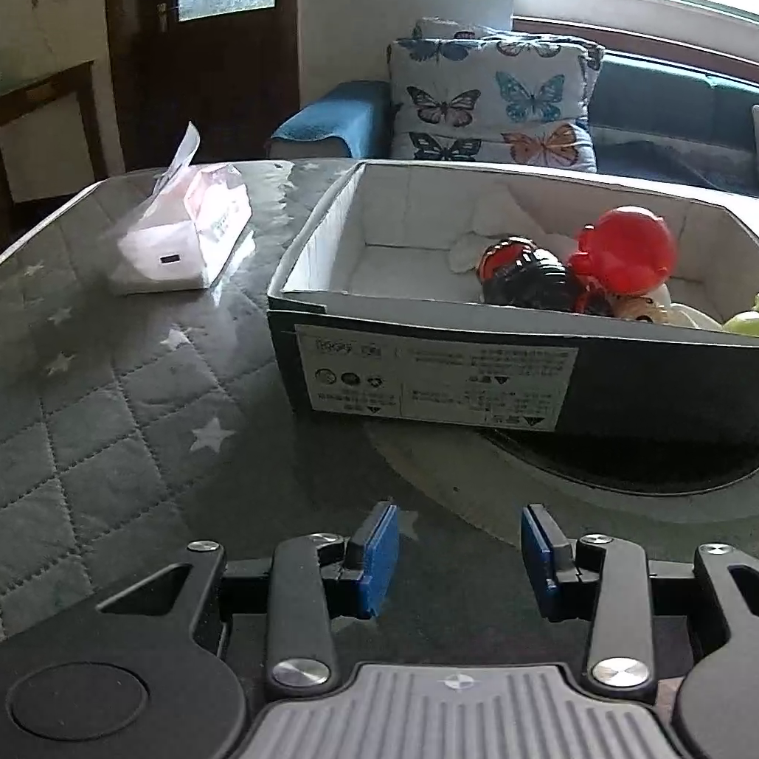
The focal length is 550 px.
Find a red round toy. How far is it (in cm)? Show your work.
Pixel: (627, 252)
Edge pixels: (583, 227), (671, 273)
Size in pixels = √((671 − 583)² + (273 − 227)²) = 99 px
True size ≈ 5.2 cm
Distance from the camera = focal length × true size ÷ size in pixels = 550 × 5.2 ÷ 99 = 28.9 cm
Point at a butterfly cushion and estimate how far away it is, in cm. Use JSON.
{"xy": [467, 99], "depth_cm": 145.1}
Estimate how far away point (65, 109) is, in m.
1.684
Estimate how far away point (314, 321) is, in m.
0.221
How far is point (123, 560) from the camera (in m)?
0.197
